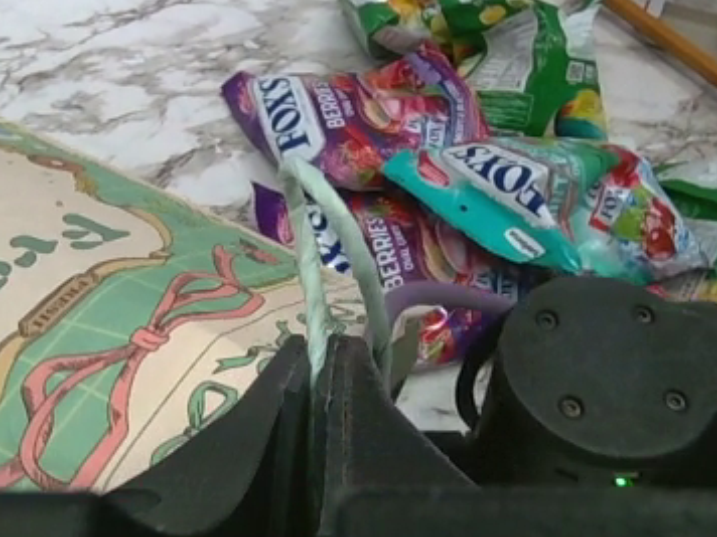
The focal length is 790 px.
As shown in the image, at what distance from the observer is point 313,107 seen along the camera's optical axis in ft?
1.587

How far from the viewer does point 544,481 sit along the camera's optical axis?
0.655ft

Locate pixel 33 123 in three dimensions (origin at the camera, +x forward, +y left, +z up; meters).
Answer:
(0.495, 0.206, 0.092)

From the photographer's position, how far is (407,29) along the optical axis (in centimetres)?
53.6

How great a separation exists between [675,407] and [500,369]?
0.044 m

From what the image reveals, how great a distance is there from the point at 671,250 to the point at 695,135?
210 millimetres

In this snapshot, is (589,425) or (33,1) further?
(33,1)

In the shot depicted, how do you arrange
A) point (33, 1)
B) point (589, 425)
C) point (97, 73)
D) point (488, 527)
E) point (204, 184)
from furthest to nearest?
point (33, 1) > point (97, 73) > point (204, 184) > point (589, 425) > point (488, 527)

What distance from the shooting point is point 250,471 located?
0.083 metres

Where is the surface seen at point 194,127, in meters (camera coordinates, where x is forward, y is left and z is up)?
(0.515, 0.107, 0.092)

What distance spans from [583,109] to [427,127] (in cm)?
11.2

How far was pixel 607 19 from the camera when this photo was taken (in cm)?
67.8

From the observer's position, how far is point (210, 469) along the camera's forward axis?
8.4 cm

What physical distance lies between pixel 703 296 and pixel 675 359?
0.243 m

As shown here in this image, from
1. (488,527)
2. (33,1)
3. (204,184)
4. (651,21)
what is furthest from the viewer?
(651,21)

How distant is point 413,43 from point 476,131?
0.314ft

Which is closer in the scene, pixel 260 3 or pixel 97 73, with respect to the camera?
pixel 97 73

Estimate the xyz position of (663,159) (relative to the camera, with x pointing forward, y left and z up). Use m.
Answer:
(0.566, -0.220, 0.078)

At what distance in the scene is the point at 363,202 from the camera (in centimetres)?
46.6

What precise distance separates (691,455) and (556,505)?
0.593ft

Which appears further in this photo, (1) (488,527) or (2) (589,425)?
(2) (589,425)

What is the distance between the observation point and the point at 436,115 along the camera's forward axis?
1.590 ft

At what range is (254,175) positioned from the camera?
0.495 metres
